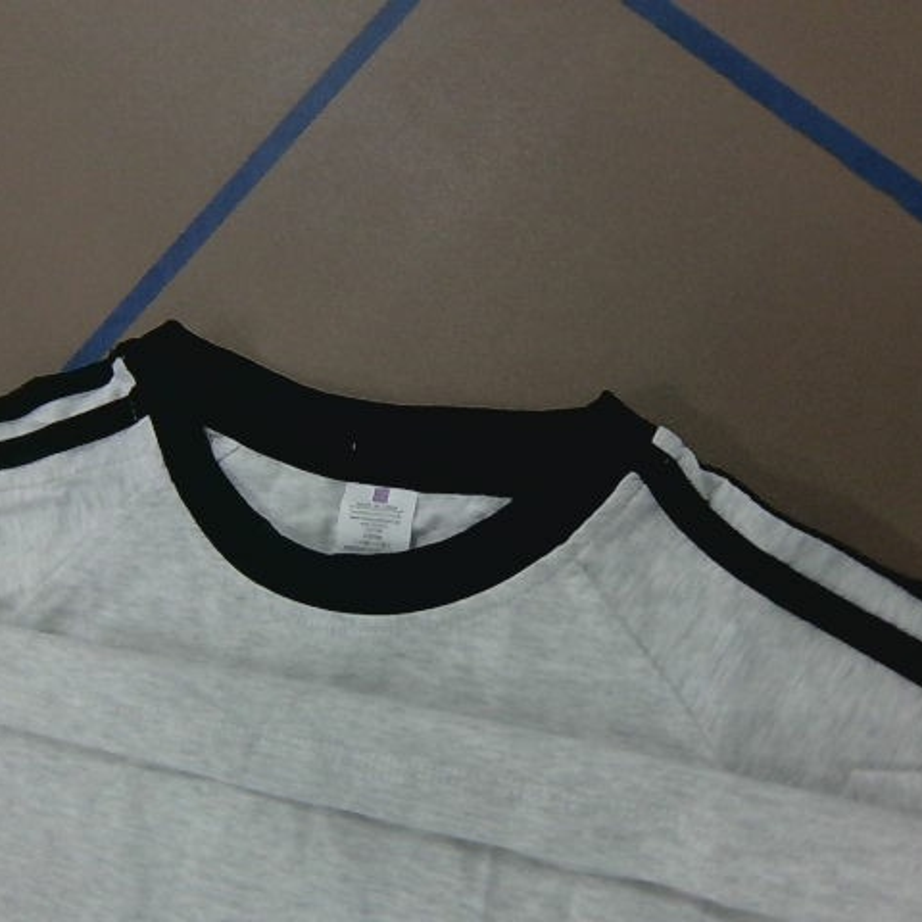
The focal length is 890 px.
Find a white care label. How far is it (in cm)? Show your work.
Pixel: (377, 513)
Edge pixels: (339, 515), (410, 525)
Size in the image = √((410 − 339)² + (525 − 515)²) = 72 px
True size ≈ 2.5 cm
Distance = focal length × true size ÷ size in the image = 890 × 2.5 ÷ 72 = 30.9 cm
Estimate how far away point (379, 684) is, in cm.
29.1
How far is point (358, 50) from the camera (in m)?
0.331
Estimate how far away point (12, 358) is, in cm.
34.5
